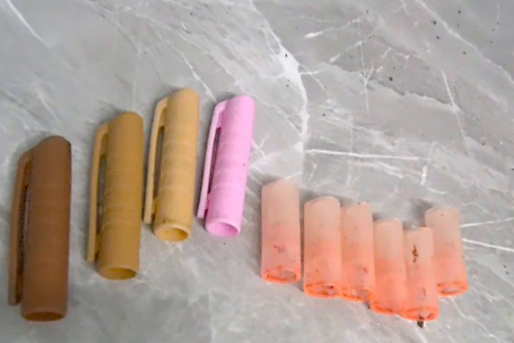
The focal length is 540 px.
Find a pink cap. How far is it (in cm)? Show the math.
Location: (230, 136)
Edges: (217, 236), (234, 96)
Span in the image = √((234 - 217)² + (236 - 96)²) = 141 px
Actual span ≈ 5.6 cm
Distance from the camera = focal length · actual span / span in the image = 540 · 5.6 / 141 = 21.4 cm
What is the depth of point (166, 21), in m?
0.234
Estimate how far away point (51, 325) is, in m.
0.171
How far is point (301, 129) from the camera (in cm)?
24.4
